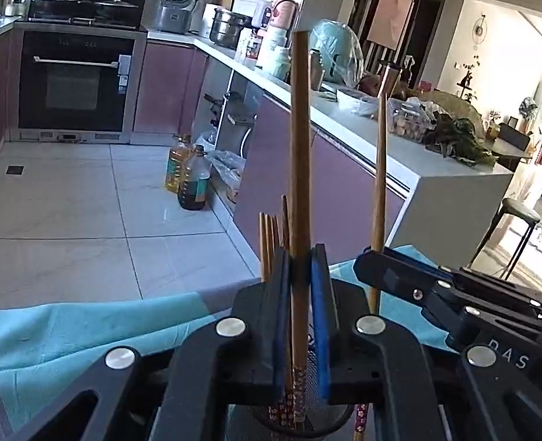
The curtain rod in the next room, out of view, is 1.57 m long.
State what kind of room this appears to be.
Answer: It appears to be a kitchen, with an oven, cabinets and a long counter.
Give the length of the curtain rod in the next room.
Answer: The curtain rod in the next room is 1.57 m long.
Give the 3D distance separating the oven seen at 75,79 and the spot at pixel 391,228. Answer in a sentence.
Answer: That's roughly 2.13m.
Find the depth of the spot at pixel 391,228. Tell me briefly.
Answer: Around 0.83m.
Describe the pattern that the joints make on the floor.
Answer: The joints form a grid of lines between large, pale tiles.
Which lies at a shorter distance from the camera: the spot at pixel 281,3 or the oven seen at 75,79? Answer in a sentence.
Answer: The spot at pixel 281,3 is closer to the camera.
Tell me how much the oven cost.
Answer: The photo doesn't show what the oven cost, so I can't tell.
